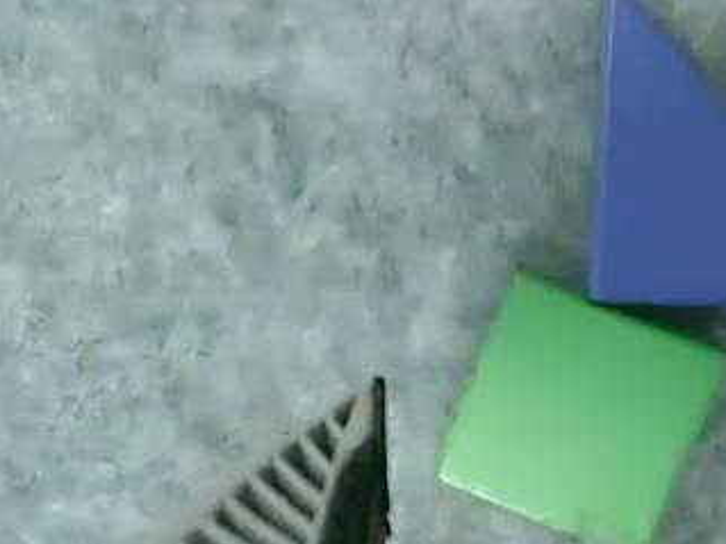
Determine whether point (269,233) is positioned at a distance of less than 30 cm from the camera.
yes
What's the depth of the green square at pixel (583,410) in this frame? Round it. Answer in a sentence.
Along the camera's viewing axis, the green square at pixel (583,410) is 15 cm out.
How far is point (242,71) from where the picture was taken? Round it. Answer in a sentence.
Point (242,71) is at a depth of 17 cm.
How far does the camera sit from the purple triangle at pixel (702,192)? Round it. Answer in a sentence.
Along the camera's viewing axis, the purple triangle at pixel (702,192) is 15 cm out.
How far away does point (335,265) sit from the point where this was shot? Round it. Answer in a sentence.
The photo places point (335,265) at a depth of 17 cm.
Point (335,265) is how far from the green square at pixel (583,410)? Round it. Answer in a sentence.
The straight-line distance between the green square at pixel (583,410) and point (335,265) is 5 cm.
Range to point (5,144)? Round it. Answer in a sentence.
As far as I can tell, point (5,144) is 18 cm from the camera.
